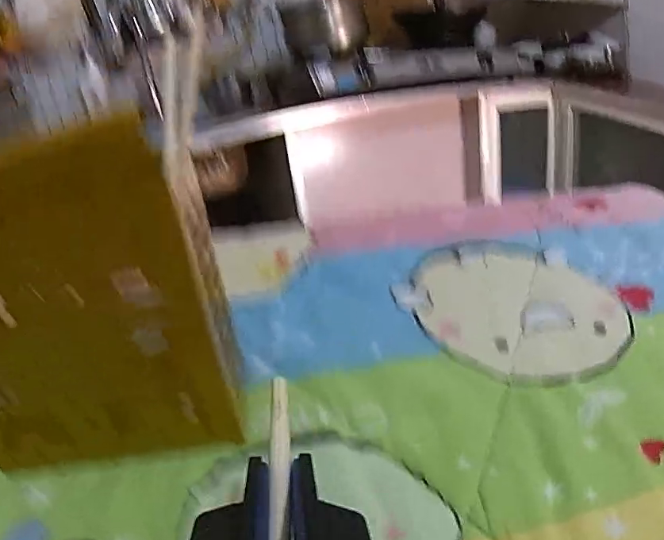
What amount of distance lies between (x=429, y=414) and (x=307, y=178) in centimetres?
100.8

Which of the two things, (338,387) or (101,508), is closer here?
(101,508)

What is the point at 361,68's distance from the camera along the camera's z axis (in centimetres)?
117.1

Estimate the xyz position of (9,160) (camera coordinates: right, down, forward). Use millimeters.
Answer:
(-173, -67, 221)

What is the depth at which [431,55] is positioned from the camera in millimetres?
1259

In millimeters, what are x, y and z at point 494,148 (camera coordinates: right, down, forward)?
(482, -367, 1365)

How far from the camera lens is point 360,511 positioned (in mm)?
184

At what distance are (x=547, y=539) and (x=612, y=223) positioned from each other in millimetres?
303

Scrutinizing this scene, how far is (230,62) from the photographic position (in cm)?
144.3

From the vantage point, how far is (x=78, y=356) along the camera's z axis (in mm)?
196

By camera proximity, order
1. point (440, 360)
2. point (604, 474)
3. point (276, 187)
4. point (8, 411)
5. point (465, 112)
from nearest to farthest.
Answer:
point (604, 474) → point (8, 411) → point (440, 360) → point (276, 187) → point (465, 112)

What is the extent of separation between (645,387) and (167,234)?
24.1 centimetres

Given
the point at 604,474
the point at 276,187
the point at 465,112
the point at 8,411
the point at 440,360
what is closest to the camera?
the point at 604,474

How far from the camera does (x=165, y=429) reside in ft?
0.715

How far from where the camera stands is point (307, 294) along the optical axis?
337 mm

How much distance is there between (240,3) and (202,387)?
1.490m

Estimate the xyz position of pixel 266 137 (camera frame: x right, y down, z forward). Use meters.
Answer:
(-0.147, -0.314, 1.120)

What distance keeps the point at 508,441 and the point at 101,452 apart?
201mm

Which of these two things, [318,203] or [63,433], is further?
[318,203]

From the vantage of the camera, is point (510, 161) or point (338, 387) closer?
point (338, 387)

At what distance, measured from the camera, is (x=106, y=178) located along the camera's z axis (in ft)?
0.787

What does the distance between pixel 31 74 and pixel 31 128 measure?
17.7cm

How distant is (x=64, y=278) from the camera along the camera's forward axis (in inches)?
7.12
